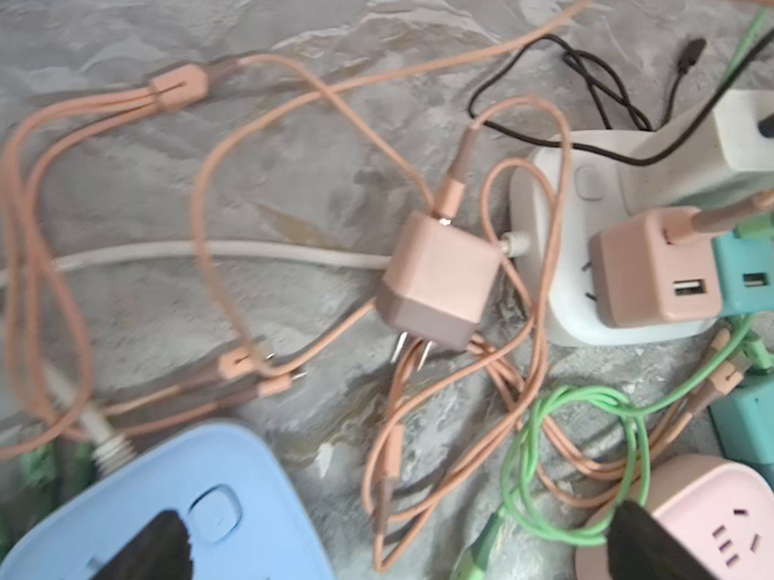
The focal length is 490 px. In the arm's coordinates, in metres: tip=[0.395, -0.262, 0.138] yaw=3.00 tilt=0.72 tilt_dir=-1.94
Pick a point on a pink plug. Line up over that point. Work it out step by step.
Pink plug: pixel (646, 273)
Going straight down, the gripper lands at: (337, 442)
Gap right in the image ≈ 0.109 m
Gap up in the image ≈ 0.061 m
Image right, in the arm's axes = (cos(yaw), sin(yaw)) = (cos(3.00), sin(3.00)) = (-0.990, 0.141)
Image up, in the arm's axes = (-sin(yaw), cos(yaw)) = (-0.141, -0.990)
Move = gap right × image right + gap up × image up = 0.109 × (-0.990, 0.141) + 0.061 × (-0.141, -0.990) = (-0.117, -0.045) m
Target = tip + move = (0.395, -0.262) + (-0.117, -0.045) = (0.278, -0.307) m
Distance to move = √((-0.117)² + (-0.045)²) = 0.125 m
Already lined up (within 0.02 m)? 0.125 ≥ 0.02, so no
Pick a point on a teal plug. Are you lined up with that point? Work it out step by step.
Teal plug: pixel (748, 277)
Going straight down, the gripper lands at: (337, 442)
Gap right in the image ≈ 0.155 m
Gap up in the image ≈ 0.061 m
Image right, in the arm's axes = (cos(yaw), sin(yaw)) = (cos(3.00), sin(3.00)) = (-0.990, 0.141)
Image up, in the arm's axes = (-sin(yaw), cos(yaw)) = (-0.141, -0.990)
Move = gap right × image right + gap up × image up = 0.155 × (-0.990, 0.141) + 0.061 × (-0.141, -0.990) = (-0.162, -0.039) m
Target = tip + move = (0.395, -0.262) + (-0.162, -0.039) = (0.233, -0.301) m
Distance to move = √((-0.162)² + (-0.039)²) = 0.167 m
Lined up (within 0.02 m)? 0.167 ≥ 0.02, so no
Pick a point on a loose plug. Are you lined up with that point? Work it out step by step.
Loose plug: pixel (435, 279)
Going straight down, the gripper lands at: (337, 442)
Gap right in the image ≈ 0.036 m
Gap up in the image ≈ 0.063 m
Image right, in the arm's axes = (cos(yaw), sin(yaw)) = (cos(3.00), sin(3.00)) = (-0.990, 0.141)
Image up, in the arm's axes = (-sin(yaw), cos(yaw)) = (-0.141, -0.990)
Move = gap right × image right + gap up × image up = 0.036 × (-0.990, 0.141) + 0.063 × (-0.141, -0.990) = (-0.045, -0.057) m
Target = tip + move = (0.395, -0.262) + (-0.045, -0.057) = (0.350, -0.319) m
Distance to move = √((-0.045)² + (-0.057)²) = 0.073 m
Lined up (within 0.02 m)? 0.073 ≥ 0.02, so no
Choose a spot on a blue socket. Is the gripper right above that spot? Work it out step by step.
Blue socket: pixel (273, 506)
Going straight down, the gripper lands at: (337, 442)
Gap right in the image ≈ -0.025 m
Gap up in the image ≈ -0.017 m
Image right, in the arm's axes = (cos(yaw), sin(yaw)) = (cos(3.00), sin(3.00)) = (-0.990, 0.141)
Image up, in the arm's axes = (-sin(yaw), cos(yaw)) = (-0.141, -0.990)
Move = gap right × image right + gap up × image up = -0.025 × (-0.990, 0.141) + (-0.017) × (-0.141, -0.990) = (0.027, 0.013) m
Target = tip + move = (0.395, -0.262) + (0.027, 0.013) = (0.422, -0.249) m
Distance to move = √(0.027² + 0.013²) = 0.030 m
Lined up (within 0.02 m)? 0.030 ≥ 0.02, so no
